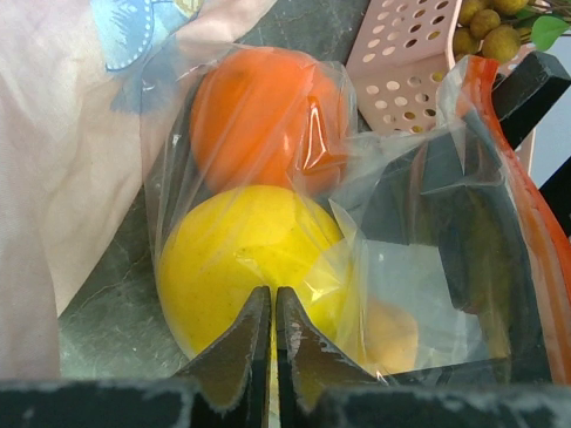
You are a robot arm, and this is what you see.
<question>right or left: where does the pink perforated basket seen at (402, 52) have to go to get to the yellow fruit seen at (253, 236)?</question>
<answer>left</answer>
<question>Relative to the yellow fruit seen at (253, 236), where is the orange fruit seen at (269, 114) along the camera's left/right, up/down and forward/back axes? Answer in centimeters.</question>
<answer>right by 0.4, up by 5.3, forward by 3.6</answer>
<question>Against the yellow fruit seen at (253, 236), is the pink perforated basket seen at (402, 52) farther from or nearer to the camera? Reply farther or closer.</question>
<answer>farther</answer>
